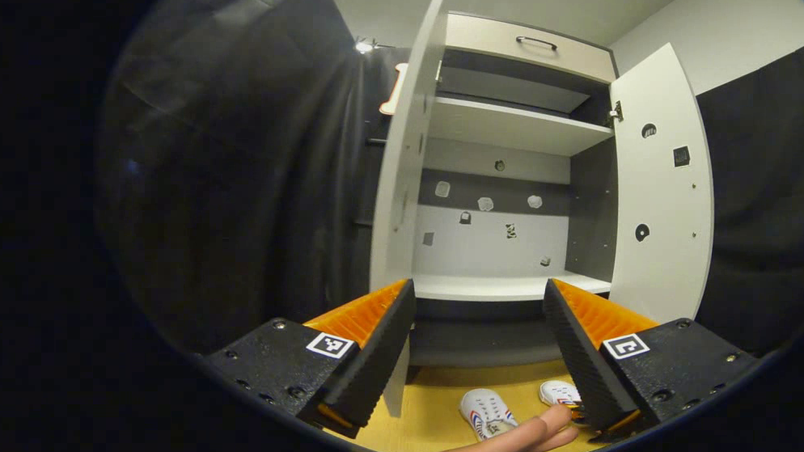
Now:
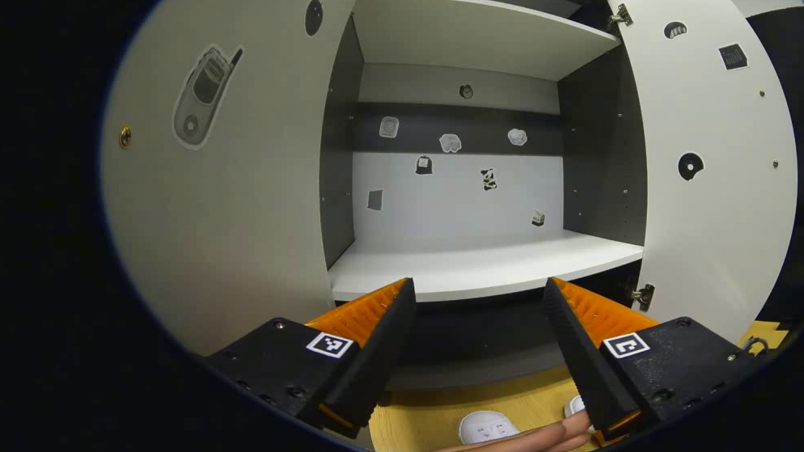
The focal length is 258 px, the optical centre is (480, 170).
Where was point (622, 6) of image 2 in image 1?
[618, 103]
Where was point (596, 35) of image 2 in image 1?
[595, 130]
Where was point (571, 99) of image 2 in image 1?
[578, 173]
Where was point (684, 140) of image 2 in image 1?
[641, 214]
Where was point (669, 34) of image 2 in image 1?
[644, 133]
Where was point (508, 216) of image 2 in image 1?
[523, 257]
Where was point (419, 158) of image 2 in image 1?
[462, 213]
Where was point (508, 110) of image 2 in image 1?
[529, 181]
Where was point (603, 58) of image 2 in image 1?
[602, 144]
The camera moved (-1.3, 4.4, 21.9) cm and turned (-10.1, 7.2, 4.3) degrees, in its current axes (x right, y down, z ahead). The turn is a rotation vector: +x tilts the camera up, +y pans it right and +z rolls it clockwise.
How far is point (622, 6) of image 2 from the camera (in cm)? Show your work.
Match in image 1: (618, 103)
Lens distortion: too large to triangulate
Depth ≈ 34.6 cm
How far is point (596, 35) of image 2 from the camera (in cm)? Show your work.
Match in image 1: (595, 130)
Lens distortion: too large to triangulate
Depth ≈ 37.9 cm
